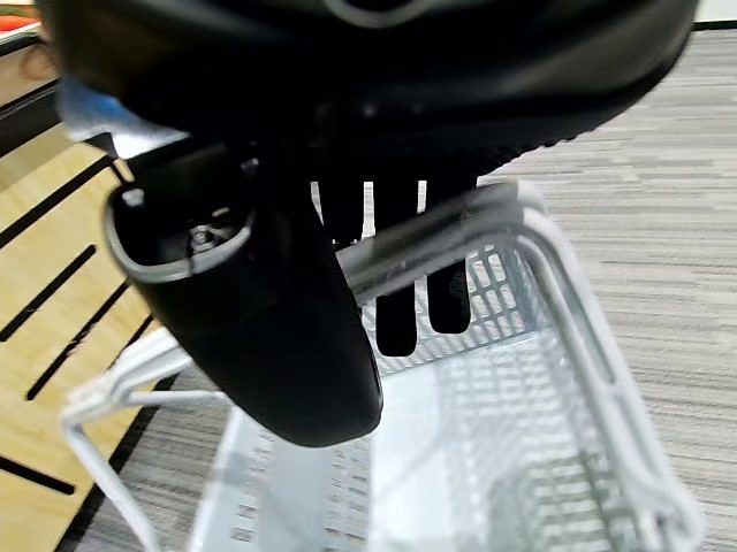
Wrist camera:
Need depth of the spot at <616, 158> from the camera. 46.8 inches
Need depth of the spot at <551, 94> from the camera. 2.1 inches
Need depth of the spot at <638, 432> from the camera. 4.2 inches
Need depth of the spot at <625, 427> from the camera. 4.2 inches
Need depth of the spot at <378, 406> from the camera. 3.5 inches
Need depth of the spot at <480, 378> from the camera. 14.7 inches
